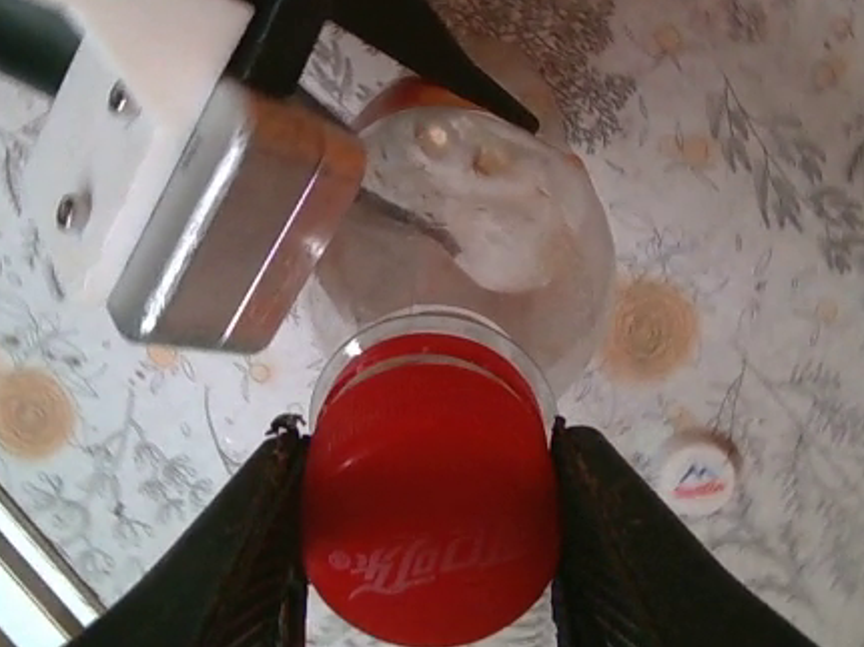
the white cap at x=698, y=473 aperture needed (millimetres):
32
deeper object, the red cap at x=432, y=497 vs the white cap at x=698, y=473:
white cap
